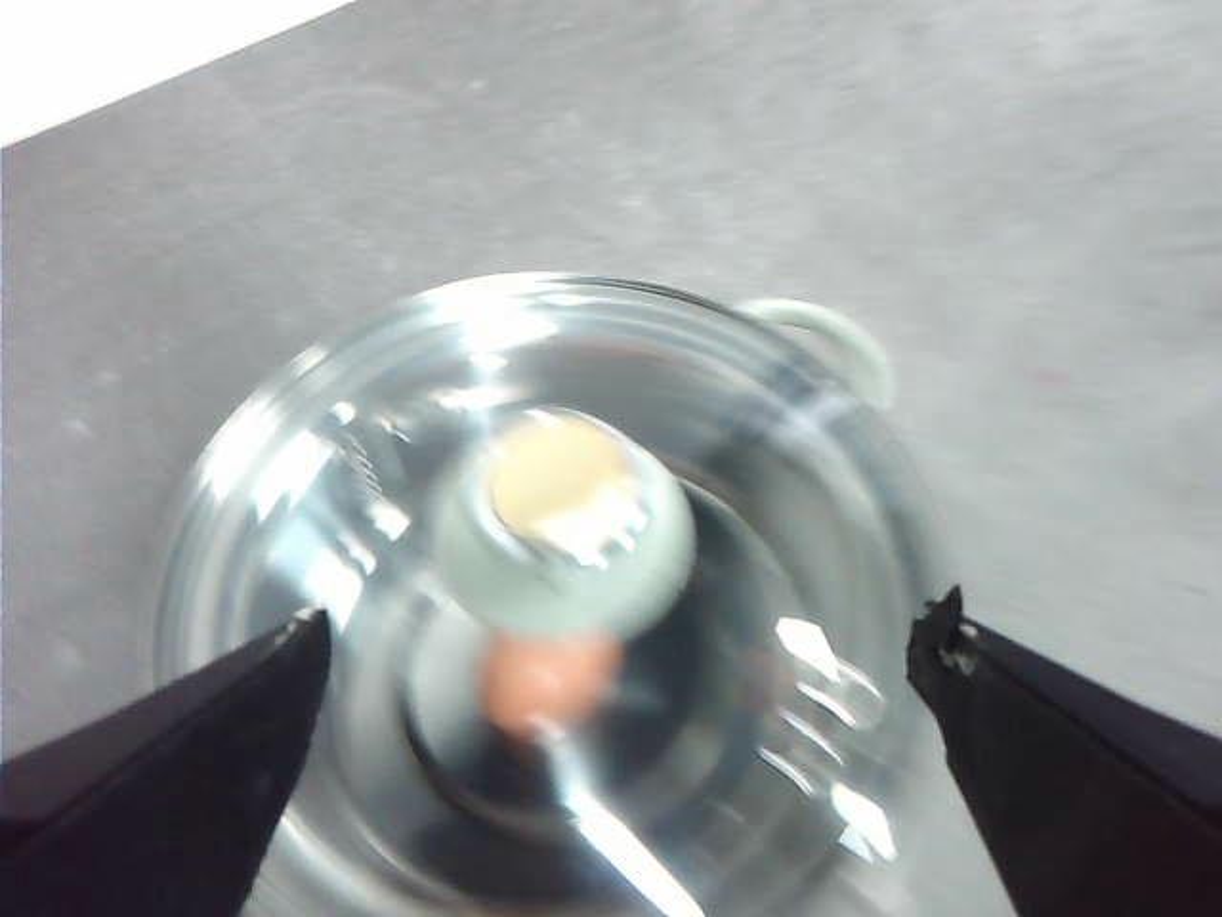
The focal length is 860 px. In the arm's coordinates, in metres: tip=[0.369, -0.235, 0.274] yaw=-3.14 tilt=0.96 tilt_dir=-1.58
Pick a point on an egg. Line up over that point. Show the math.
Egg: at (550, 677)
Going straight down, the gripper lands at: (615, 895)
Offset right in the image ≈ -0.025 m
Offset up in the image ≈ 0.065 m
Image right, in the arm's axes = (cos(yaw), sin(yaw)) = (cos(-3.14), sin(-3.14)) = (-1.000, -0.002)
Image up, in the arm's axes = (-sin(yaw), cos(yaw)) = (0.002, -1.000)
Move = offset right × image right + offset up × image up = -0.025 × (-1.000, -0.002) + 0.065 × (0.002, -1.000) = (0.025, -0.065) m
Goal = tip + move = (0.369, -0.235) + (0.025, -0.065) = (0.394, -0.300) m
Length of the move = √(0.025² + (-0.065)²) = 0.070 m
Lined up to begin with (within 0.02 m)? 0.070 ≥ 0.02, so no
